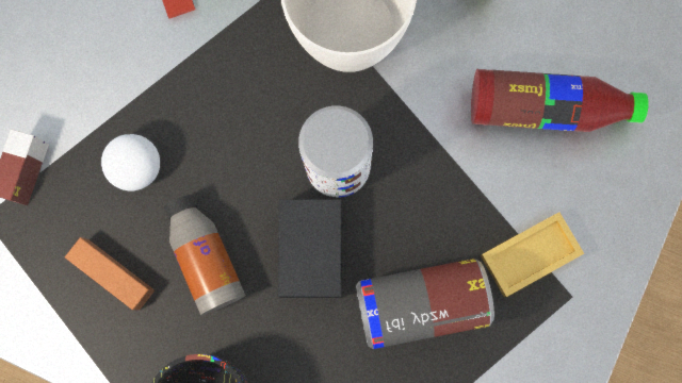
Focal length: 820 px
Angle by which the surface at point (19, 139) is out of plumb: 90 degrees
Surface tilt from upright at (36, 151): 0 degrees
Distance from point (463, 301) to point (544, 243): 123 mm
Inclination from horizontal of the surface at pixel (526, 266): 0 degrees
